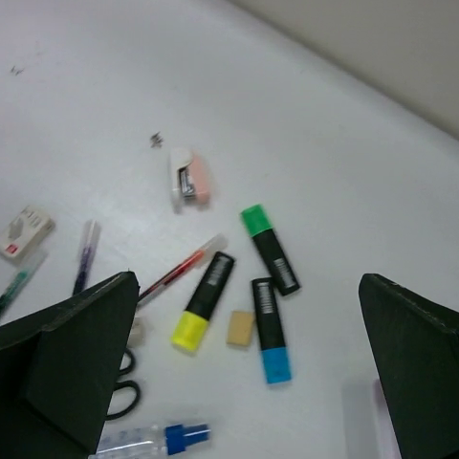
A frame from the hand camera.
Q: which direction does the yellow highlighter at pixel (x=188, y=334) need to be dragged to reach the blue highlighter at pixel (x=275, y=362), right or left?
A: Right
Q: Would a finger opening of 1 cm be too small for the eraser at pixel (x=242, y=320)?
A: Yes
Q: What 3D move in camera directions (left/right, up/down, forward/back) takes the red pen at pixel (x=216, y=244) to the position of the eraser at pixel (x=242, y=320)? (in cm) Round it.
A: Right by 3 cm; down by 8 cm; back by 4 cm
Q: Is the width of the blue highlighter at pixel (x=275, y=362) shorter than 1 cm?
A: No
